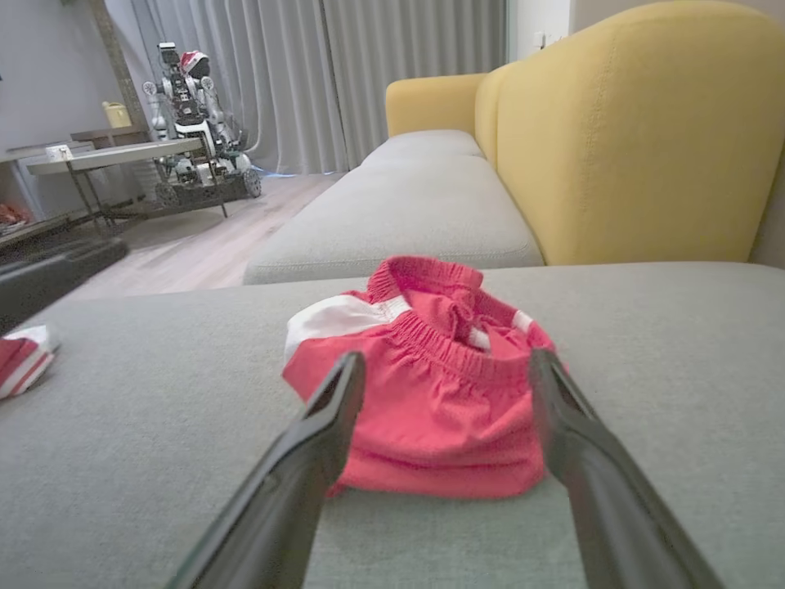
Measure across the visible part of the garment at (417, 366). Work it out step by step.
Physical size: about 15.1 cm
Endpoints: (407, 492), (426, 258)
Size in pixels = sqrt((426 - 407)^2 + (492 - 258)^2) = 235 px
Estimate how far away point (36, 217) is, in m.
2.029
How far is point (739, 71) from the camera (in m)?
0.509
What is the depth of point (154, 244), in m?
2.107
